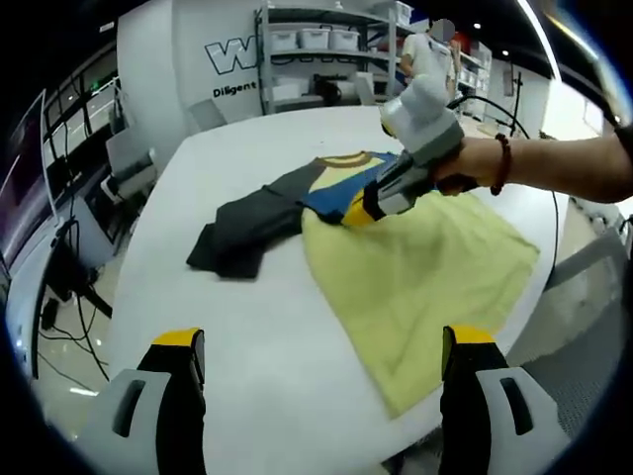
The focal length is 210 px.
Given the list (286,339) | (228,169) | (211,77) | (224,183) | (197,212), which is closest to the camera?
(286,339)

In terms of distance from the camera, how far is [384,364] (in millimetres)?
153

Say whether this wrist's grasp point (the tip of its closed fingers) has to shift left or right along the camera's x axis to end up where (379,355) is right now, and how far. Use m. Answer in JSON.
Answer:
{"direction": "right", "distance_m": 0.054}

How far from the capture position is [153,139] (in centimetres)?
154.2

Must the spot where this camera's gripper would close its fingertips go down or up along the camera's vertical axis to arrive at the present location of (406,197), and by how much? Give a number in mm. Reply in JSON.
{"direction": "up", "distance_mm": 92}

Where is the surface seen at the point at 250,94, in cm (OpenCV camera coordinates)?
(-85.4, -174.0, 202.0)

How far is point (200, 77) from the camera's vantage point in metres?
1.58

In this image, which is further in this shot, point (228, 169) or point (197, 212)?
point (228, 169)

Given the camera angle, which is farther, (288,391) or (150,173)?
(150,173)

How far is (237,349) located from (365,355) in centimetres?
11.7

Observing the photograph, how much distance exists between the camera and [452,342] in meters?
0.08

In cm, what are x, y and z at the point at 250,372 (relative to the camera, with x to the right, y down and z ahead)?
(-6.2, 11.9, 15.1)

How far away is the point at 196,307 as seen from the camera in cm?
19.6

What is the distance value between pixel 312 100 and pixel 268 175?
6.437 ft

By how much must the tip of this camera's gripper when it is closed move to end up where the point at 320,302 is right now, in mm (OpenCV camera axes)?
(3, 14, 79)

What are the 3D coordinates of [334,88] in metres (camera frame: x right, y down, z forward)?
(0.151, -1.621, 1.868)

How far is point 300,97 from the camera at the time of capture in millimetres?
1791

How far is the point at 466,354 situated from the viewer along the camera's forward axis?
0.07 meters

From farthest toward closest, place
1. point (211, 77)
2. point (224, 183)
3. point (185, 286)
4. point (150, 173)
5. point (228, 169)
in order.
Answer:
point (211, 77) → point (150, 173) → point (228, 169) → point (224, 183) → point (185, 286)

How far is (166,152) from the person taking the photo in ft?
5.65

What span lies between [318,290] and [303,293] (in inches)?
0.66

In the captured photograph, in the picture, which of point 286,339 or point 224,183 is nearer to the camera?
point 286,339

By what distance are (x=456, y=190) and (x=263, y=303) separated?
0.25 metres

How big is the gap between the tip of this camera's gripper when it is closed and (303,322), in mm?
72

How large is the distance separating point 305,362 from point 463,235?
0.27 m

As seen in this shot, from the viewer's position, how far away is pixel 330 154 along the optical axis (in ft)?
1.53

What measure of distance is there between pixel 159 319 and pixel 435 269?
0.33 meters
